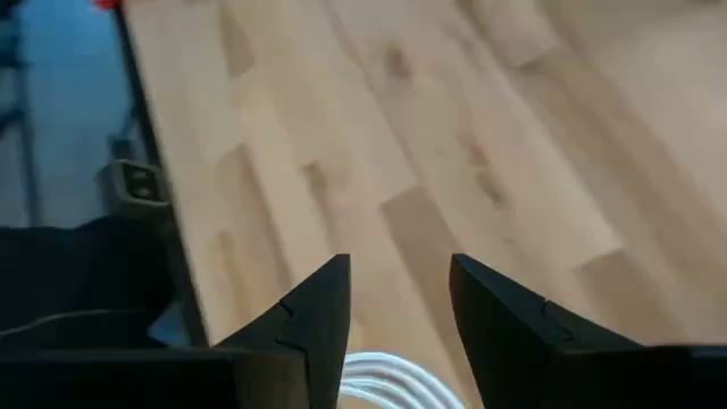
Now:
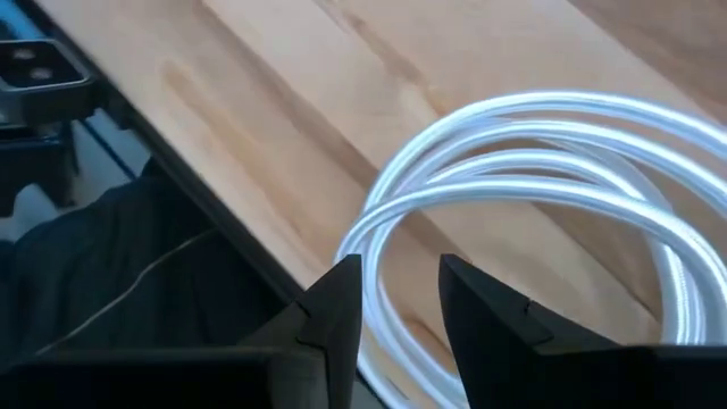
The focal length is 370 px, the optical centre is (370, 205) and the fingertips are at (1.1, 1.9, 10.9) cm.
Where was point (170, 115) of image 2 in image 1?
[209, 271]
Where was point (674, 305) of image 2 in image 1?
out of view
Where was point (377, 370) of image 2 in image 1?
out of view
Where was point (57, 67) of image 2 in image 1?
[152, 190]
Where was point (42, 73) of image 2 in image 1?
[144, 191]
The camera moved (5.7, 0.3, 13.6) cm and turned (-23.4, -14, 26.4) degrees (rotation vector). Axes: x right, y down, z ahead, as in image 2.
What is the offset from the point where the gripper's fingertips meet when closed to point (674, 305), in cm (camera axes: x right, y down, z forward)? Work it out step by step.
Match in image 1: out of view, so can't triangulate
Depth ≈ 11.0 cm
Right of the camera ≈ 9.2 cm
Down from the camera ≈ 3.0 cm
Offset = (right, down, depth) - fingertips = (9.2, 3.0, 11.0) - (1.1, 1.9, 10.9) = (8.1, 1.1, 0.1) cm
Between the fingers? no
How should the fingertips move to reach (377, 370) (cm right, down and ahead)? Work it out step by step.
Match in image 1: out of view, so can't triangulate
Depth ≈ 17.6 cm
Right of the camera = (x - centre x) · depth / focal length = (377 - 370) · 17.6 / 370 = 0.3 cm
Down from the camera = (y - centre y) · depth / focal length = (370 - 205) · 17.6 / 370 = 7.8 cm
Offset = (right, down, depth) - fingertips = (0.3, 7.8, 17.6) - (1.1, 1.9, 10.9) = (-0.8, 5.9, 6.7) cm
Between the fingers? no
